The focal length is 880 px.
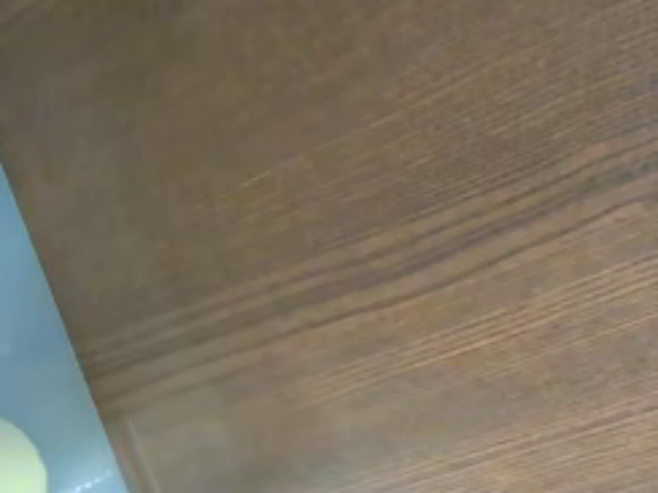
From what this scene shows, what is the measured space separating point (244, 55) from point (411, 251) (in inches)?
4.01

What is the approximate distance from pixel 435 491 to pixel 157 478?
129 millimetres

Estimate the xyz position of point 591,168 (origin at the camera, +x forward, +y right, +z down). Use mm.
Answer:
(309, 95, -28)

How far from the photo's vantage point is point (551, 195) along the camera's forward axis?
31.7cm

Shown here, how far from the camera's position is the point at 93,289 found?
399 mm

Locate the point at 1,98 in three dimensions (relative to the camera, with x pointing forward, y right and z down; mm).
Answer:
(390, -143, -66)

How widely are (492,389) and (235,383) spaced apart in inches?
4.36

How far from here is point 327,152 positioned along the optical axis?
0.34 m

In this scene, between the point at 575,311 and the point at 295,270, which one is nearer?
the point at 575,311

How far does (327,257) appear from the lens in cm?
35.5

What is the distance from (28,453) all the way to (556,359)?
21.6cm

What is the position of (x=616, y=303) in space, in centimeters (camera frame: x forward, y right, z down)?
(31.9, 10.6, 2.1)

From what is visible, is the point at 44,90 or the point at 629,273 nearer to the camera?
the point at 629,273

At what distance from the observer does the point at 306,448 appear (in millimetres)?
382

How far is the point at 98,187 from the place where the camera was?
0.38 metres

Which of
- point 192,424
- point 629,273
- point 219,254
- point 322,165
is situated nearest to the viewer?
point 629,273

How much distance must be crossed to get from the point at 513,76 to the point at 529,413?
0.428ft

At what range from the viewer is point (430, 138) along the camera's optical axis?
32.7cm

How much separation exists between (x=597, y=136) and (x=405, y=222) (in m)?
0.08

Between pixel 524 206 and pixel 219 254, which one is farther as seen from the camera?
pixel 219 254

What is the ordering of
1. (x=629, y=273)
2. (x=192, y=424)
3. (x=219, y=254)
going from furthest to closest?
(x=192, y=424) > (x=219, y=254) > (x=629, y=273)

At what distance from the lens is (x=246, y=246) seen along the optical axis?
36.7 cm

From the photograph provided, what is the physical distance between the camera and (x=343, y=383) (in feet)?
1.21
